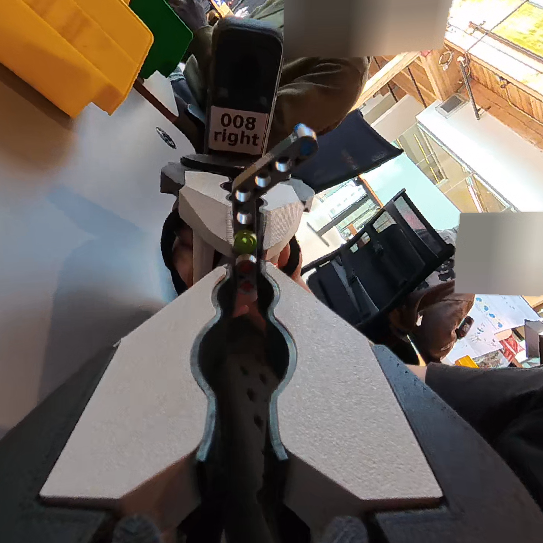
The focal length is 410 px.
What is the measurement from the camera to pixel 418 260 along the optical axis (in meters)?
1.68

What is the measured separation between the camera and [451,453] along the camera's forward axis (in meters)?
0.07

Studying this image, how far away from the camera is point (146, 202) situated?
0.38 meters

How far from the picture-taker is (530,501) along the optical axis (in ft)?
0.21

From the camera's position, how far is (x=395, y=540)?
0.06 metres

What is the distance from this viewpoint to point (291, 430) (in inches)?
2.88

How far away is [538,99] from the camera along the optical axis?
5348mm

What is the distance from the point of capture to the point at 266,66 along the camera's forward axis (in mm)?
266

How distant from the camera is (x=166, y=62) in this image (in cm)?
64.7
